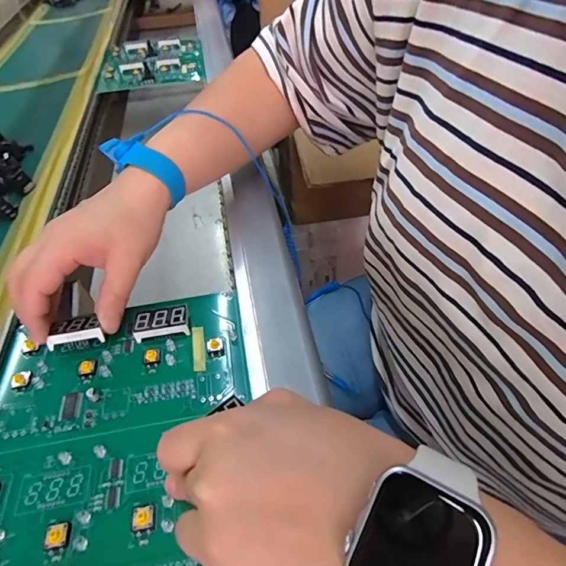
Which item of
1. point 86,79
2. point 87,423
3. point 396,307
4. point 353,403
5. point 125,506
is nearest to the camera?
point 125,506

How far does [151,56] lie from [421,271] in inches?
25.93

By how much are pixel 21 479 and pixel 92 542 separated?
0.200 feet

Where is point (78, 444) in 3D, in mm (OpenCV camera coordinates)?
(-124, 98, 246)

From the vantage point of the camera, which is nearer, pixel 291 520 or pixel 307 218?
pixel 291 520

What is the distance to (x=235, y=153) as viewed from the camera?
1.202 ft

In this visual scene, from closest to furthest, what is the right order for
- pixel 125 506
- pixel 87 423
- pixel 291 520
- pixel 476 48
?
1. pixel 291 520
2. pixel 476 48
3. pixel 125 506
4. pixel 87 423

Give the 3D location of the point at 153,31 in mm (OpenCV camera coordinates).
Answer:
(-361, -697, 1127)

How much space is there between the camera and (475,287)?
21.4 centimetres

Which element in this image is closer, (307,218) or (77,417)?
(77,417)

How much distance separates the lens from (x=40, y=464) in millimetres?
240

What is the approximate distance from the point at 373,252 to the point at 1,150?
0.411 m

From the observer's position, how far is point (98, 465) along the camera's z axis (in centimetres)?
23.8

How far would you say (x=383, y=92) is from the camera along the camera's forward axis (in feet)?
0.956

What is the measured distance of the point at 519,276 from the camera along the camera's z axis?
188mm

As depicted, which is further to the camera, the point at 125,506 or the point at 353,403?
the point at 353,403

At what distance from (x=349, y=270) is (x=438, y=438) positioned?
1.756 ft

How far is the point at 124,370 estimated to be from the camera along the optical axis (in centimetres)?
28.0

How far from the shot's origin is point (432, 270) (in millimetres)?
239

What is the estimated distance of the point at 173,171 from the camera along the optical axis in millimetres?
315

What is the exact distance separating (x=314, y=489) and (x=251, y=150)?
1.013 feet

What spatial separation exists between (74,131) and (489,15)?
48.2 centimetres

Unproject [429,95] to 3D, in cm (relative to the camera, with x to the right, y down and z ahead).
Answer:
(8.5, -10.9, 23.5)
